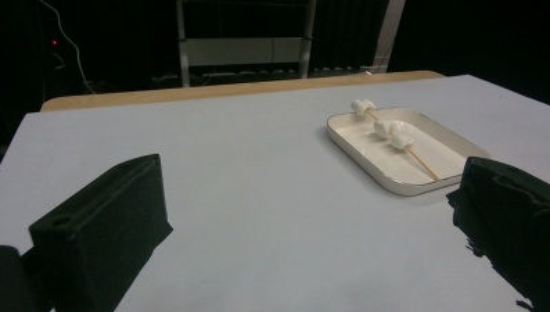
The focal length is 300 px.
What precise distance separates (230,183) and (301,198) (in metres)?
0.068

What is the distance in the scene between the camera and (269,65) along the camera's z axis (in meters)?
2.113

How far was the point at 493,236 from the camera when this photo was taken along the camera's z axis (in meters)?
0.072

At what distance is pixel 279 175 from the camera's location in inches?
11.89

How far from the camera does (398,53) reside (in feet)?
4.529

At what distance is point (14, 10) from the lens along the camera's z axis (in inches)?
42.69

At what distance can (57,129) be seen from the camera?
1.123 ft

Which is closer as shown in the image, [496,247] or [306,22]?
[496,247]

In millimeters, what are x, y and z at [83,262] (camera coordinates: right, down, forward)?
(-37, 20, 58)

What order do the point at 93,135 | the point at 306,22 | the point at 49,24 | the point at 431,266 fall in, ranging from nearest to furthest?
the point at 431,266 < the point at 93,135 < the point at 49,24 < the point at 306,22

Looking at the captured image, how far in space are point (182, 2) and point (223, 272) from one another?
5.337 feet

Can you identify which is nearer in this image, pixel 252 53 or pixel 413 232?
pixel 413 232

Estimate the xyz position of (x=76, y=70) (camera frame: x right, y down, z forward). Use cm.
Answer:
(-104.6, -45.4, 159.9)

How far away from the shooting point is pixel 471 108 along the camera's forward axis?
0.490m

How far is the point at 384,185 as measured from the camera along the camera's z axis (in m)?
0.290

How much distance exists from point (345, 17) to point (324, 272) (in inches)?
91.86

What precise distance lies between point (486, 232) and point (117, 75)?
1.880m
